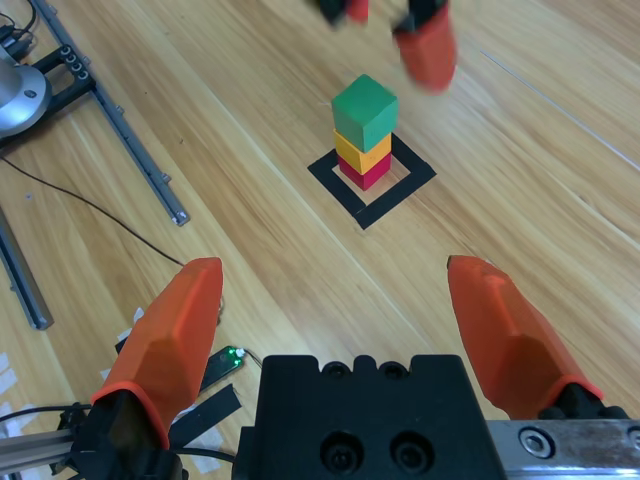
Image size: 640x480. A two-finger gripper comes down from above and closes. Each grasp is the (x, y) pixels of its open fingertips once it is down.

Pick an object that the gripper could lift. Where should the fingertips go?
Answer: [[327, 128], [404, 116]]

